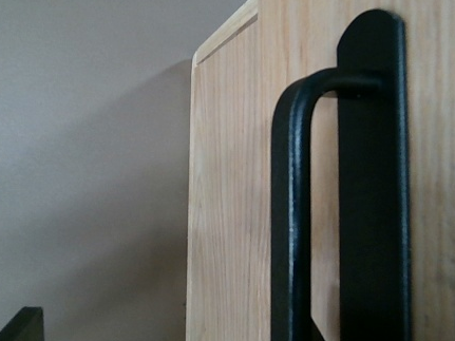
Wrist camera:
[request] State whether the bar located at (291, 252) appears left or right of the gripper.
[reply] Going by the photo, right.
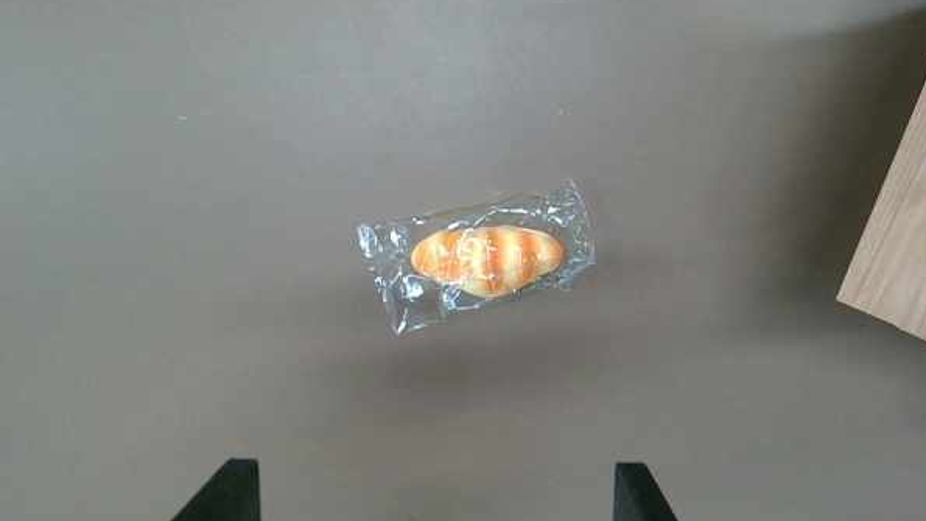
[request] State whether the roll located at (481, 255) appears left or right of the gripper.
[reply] Going by the photo, right.
